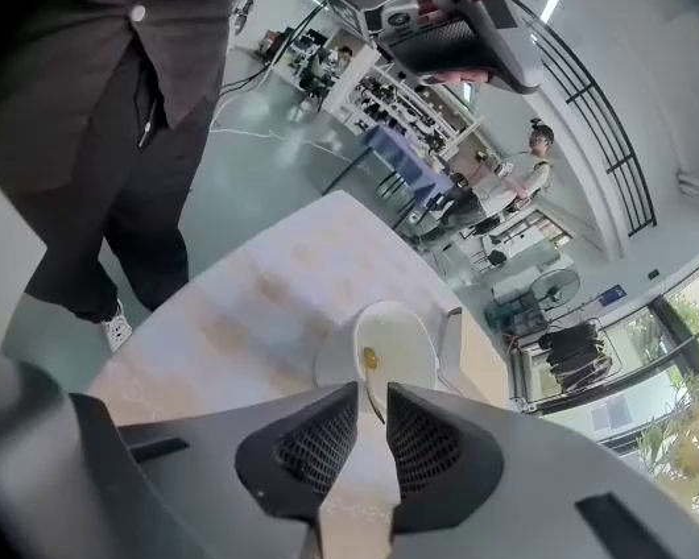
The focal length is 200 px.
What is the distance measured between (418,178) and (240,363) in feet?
4.43

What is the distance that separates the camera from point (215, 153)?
125.6 centimetres

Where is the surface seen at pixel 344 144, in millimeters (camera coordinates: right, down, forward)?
(-105, -1938, 2567)

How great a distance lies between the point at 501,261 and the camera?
3.56 metres

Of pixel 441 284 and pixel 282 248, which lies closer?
pixel 282 248

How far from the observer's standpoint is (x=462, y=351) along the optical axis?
0.27 meters

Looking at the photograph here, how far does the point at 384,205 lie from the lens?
2.25 metres

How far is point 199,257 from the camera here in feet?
3.04

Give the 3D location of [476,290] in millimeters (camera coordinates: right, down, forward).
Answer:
(2026, 169, 2782)

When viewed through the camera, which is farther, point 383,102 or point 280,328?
point 383,102

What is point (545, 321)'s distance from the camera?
6.882ft

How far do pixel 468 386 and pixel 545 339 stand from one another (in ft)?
10.41

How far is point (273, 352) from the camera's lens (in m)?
0.18

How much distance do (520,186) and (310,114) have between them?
295.7 centimetres

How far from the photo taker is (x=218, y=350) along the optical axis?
15.5 centimetres

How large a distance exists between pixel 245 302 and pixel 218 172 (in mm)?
1530

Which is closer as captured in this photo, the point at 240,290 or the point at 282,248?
the point at 240,290

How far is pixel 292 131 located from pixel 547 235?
6.04 meters

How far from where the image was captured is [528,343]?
2285 mm

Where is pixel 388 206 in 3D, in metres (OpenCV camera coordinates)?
(0.457, -0.890, 2.295)

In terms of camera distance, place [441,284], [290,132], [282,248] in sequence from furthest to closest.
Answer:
[290,132], [441,284], [282,248]

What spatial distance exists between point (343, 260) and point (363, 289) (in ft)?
0.17

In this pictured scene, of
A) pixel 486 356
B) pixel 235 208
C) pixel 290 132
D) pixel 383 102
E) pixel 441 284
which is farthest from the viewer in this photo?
pixel 383 102
